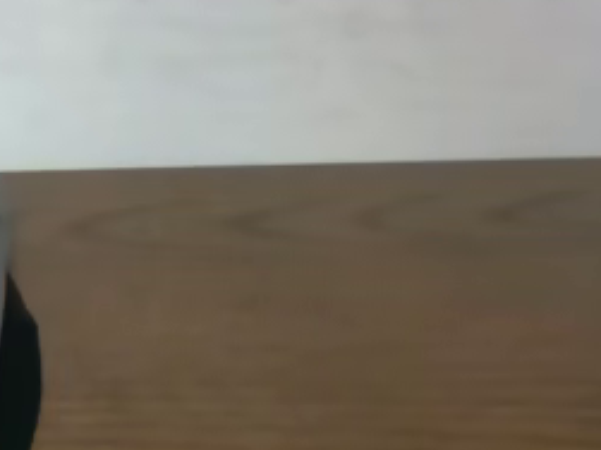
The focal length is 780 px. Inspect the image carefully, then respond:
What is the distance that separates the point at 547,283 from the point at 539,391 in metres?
0.12

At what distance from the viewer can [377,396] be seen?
1.314 feet

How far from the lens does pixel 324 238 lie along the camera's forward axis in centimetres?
54.9

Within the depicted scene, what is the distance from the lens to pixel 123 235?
1.683 ft

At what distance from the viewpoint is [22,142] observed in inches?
22.68

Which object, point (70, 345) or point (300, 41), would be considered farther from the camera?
point (300, 41)

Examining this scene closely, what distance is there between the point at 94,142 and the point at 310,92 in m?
0.17

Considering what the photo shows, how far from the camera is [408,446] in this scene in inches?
14.60

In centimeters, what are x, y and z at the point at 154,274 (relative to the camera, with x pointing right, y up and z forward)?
(-9.0, -3.0, 47.4)

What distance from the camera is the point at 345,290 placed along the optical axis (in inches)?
19.27

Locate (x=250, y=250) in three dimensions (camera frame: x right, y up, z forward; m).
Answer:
(-0.035, -0.017, 0.520)

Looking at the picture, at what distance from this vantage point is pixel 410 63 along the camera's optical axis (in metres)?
0.66

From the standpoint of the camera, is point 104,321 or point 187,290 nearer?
point 104,321

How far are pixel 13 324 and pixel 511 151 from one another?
47.9 cm

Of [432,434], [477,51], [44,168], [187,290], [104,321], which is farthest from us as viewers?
[477,51]

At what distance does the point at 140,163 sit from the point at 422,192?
0.22 meters

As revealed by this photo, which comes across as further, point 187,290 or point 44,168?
point 44,168

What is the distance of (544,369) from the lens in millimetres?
447

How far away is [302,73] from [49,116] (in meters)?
0.20

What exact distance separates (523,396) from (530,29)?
1.169 ft

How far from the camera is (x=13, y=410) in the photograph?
1.108ft

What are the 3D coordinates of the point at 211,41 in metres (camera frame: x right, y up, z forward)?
(-0.068, 0.137, 0.593)

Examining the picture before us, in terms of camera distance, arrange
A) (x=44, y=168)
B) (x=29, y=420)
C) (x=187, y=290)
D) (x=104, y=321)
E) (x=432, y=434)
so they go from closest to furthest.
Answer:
1. (x=29, y=420)
2. (x=432, y=434)
3. (x=104, y=321)
4. (x=187, y=290)
5. (x=44, y=168)
